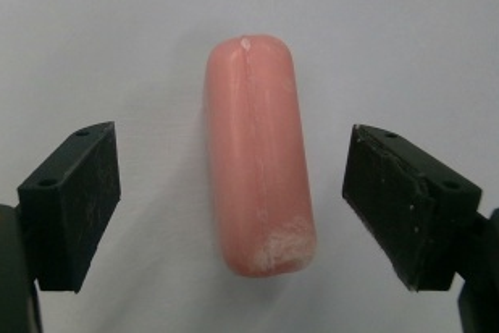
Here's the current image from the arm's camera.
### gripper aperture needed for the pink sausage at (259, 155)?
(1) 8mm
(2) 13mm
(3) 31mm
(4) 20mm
(3)

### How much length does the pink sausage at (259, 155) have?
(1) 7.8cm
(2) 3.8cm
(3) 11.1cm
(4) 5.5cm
(1)

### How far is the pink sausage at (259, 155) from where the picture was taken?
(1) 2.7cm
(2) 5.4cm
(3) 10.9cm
(3)

